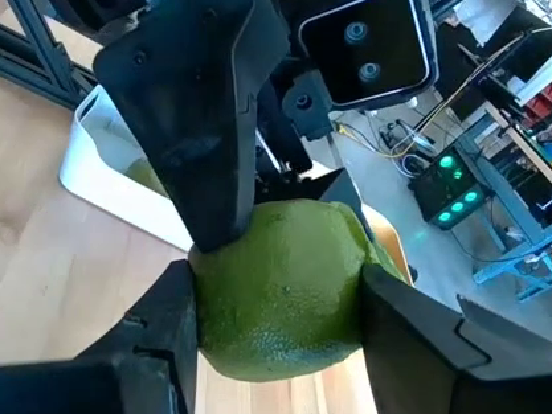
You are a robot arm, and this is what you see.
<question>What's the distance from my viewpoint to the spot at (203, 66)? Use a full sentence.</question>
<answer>Relative to the camera, the spot at (203, 66) sits at a depth of 12 cm.</answer>
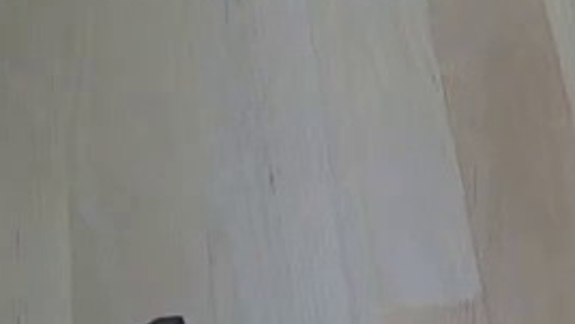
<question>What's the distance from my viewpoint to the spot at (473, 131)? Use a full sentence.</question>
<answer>Relative to the camera, the spot at (473, 131) sits at a depth of 26 cm.</answer>
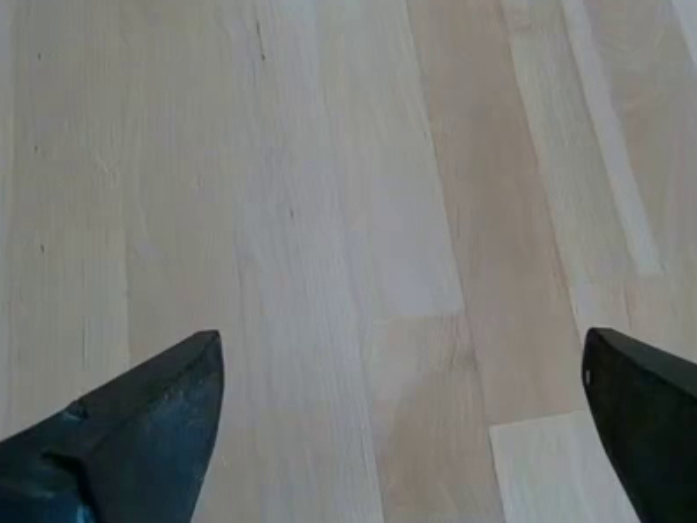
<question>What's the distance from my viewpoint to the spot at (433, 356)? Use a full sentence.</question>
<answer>Relative to the camera, the spot at (433, 356) sits at a depth of 24 cm.</answer>
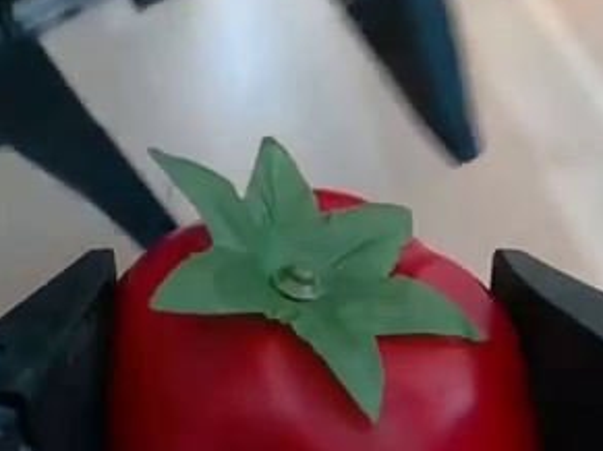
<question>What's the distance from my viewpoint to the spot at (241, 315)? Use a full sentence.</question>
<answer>Relative to the camera, the spot at (241, 315) sits at a depth of 8 cm.</answer>
